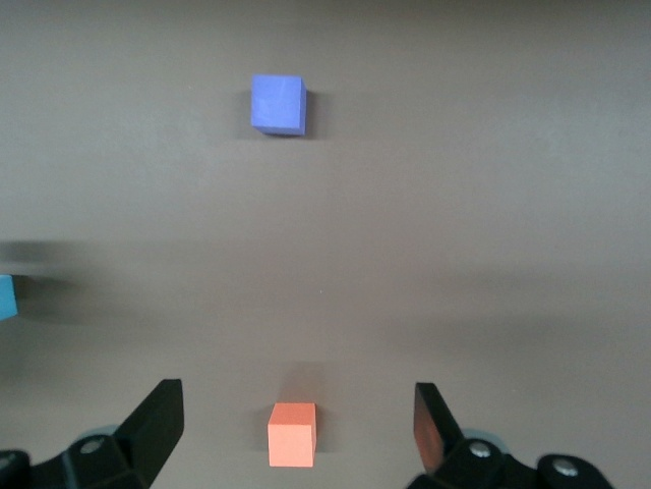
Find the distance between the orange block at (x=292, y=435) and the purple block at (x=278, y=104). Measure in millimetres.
Around 434 mm, point to point.
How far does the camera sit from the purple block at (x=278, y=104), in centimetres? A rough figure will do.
Looks like 47 cm.
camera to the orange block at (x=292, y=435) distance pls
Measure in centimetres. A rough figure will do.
It's roughly 54 cm from the lens.
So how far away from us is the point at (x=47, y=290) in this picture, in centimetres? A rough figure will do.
Close to 58 cm.
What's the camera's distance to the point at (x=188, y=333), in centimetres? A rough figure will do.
58 cm.
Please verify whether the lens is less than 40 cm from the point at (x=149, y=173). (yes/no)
No
